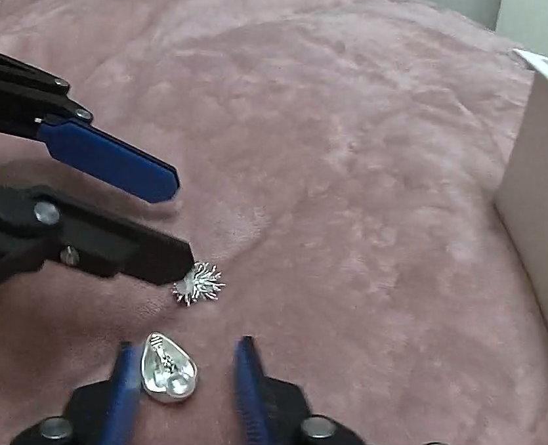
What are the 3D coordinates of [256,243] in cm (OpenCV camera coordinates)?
(-0.8, 0.9, 17.9)

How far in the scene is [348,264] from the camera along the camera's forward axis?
17.5 cm

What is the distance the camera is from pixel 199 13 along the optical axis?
0.342 metres

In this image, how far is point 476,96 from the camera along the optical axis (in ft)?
1.062

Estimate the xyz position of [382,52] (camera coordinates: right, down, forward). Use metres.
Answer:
(0.106, -0.156, 0.344)

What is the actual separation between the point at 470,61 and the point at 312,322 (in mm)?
383

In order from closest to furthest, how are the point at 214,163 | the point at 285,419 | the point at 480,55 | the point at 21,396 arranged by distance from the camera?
1. the point at 285,419
2. the point at 21,396
3. the point at 214,163
4. the point at 480,55

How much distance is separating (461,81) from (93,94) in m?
0.321

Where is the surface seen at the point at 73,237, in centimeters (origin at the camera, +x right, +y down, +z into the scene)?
(-5.2, 0.4, 9.6)

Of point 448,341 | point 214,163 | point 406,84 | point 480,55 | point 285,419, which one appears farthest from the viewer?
point 480,55

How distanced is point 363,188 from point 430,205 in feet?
0.130

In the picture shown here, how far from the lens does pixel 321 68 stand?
0.291m

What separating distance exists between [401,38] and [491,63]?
12.3 centimetres

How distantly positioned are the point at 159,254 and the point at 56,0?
0.666 meters

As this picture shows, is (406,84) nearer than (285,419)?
No

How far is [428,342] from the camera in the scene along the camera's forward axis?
0.493 feet

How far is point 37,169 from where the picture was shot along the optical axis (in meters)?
0.179

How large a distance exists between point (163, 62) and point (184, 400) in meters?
0.231

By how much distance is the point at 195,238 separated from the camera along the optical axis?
174 mm

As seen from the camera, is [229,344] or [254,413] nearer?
[254,413]

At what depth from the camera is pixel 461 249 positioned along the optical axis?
0.190 m

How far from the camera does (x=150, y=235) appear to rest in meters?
0.114

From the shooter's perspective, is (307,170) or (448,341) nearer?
(448,341)
